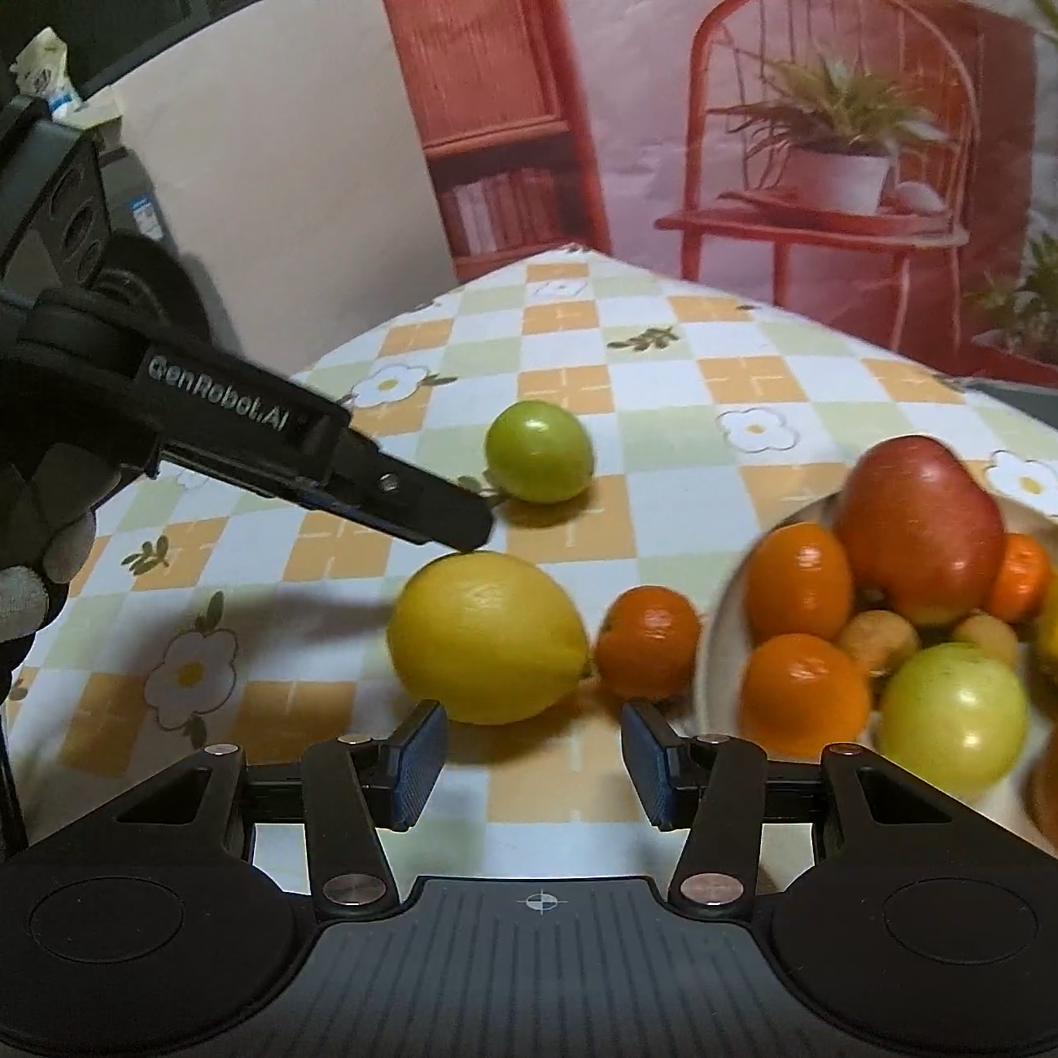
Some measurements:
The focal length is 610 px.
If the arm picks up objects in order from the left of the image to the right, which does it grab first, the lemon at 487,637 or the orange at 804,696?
the lemon
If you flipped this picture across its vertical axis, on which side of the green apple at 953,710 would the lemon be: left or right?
right
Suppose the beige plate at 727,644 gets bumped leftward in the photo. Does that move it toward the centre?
yes
